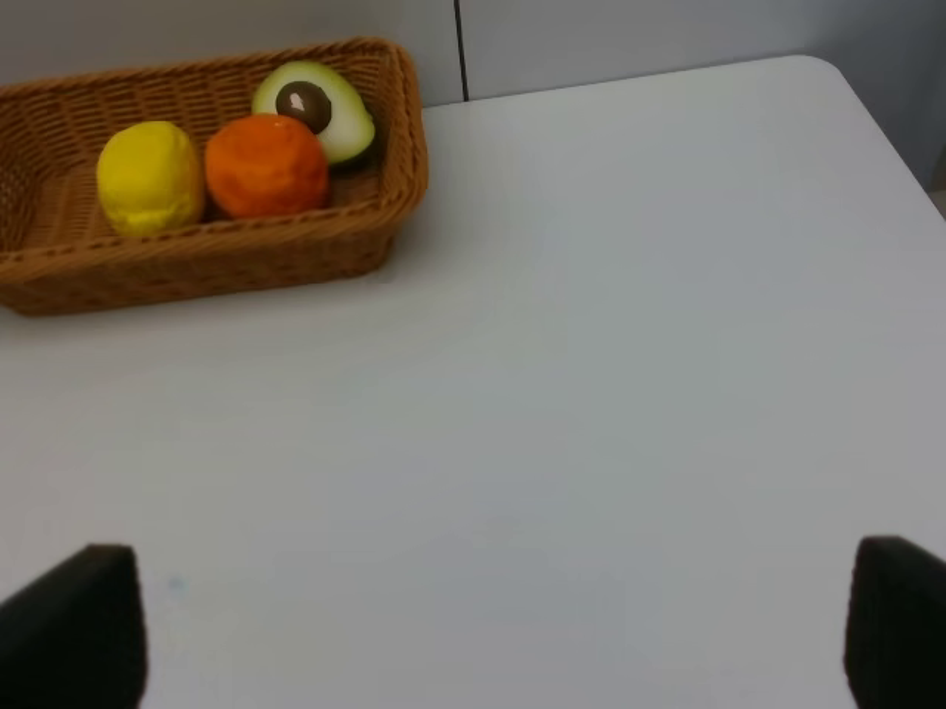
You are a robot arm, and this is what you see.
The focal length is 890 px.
(1) Tell me the sideways distance I'd have to cover to line up with the tan basket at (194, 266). Use mm.
Solution: Should be 161 mm left.
(2) How far is it, along the gripper's heading, from the fingertips to the tan basket in mm?
Solution: 396 mm.
